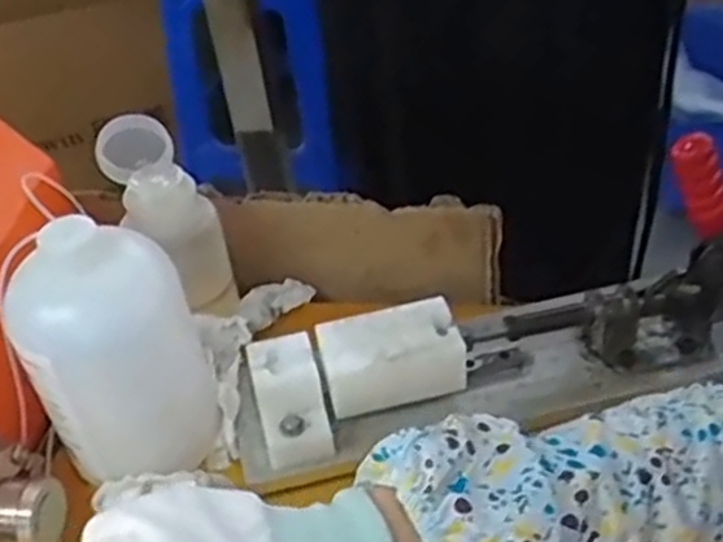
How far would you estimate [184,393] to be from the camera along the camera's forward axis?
44.1cm

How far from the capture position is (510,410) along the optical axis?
46.9cm

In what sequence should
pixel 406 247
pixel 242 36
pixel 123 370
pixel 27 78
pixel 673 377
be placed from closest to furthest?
pixel 123 370, pixel 673 377, pixel 406 247, pixel 242 36, pixel 27 78

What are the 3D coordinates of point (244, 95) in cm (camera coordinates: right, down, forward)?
(-10.8, -16.2, 83.2)

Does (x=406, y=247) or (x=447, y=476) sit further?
(x=406, y=247)

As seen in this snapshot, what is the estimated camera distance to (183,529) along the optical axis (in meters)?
0.289

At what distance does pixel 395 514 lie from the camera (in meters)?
0.314

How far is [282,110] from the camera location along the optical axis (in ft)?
5.451

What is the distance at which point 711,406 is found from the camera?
364mm

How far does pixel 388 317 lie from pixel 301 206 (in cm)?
11.7

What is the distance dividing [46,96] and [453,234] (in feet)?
5.001

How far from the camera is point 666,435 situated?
35.5 cm

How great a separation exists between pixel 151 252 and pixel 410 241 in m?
0.179

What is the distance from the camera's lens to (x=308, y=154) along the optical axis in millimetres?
1695

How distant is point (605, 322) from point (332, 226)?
173 millimetres

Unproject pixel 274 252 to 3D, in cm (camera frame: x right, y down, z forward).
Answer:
(-5.5, -1.2, 56.6)

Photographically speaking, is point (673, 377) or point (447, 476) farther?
point (673, 377)

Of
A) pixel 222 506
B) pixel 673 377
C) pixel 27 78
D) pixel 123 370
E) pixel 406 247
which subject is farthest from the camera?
pixel 27 78

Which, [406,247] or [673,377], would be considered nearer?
[673,377]

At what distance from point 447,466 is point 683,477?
97 mm

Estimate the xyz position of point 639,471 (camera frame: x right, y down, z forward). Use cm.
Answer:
(10.5, 7.6, 34.2)

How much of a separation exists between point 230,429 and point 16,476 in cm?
10.4

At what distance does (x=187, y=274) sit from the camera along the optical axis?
52.4 cm
